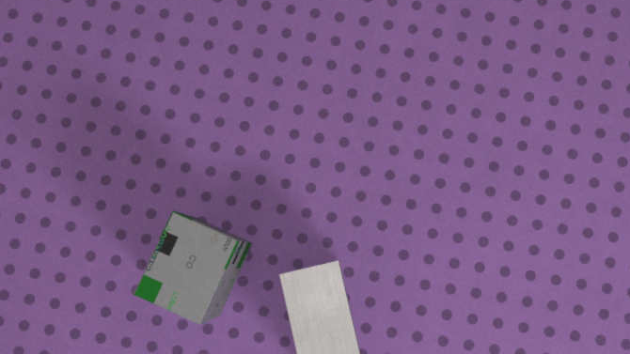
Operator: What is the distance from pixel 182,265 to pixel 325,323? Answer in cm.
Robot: 9.5
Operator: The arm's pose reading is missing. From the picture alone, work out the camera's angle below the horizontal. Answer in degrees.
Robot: 85
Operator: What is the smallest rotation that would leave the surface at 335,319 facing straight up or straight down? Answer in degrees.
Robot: 0
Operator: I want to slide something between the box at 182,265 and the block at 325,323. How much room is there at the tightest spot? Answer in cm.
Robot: 2.9
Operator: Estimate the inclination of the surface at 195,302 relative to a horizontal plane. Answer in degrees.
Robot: 0
